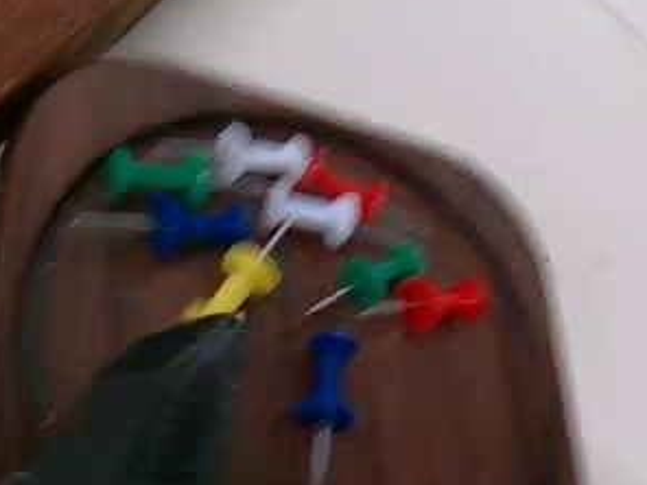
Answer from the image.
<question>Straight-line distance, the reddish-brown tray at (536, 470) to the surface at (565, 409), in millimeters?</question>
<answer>Roughly 15 mm.</answer>
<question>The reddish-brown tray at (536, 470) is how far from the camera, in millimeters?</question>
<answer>Roughly 143 mm.</answer>
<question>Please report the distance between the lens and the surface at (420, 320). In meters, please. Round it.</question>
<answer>Roughly 0.15 m.</answer>
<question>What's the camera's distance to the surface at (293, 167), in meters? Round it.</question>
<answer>Roughly 0.14 m.</answer>
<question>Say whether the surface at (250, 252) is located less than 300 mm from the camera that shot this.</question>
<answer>Yes.</answer>
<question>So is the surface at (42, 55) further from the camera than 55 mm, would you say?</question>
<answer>Yes.</answer>
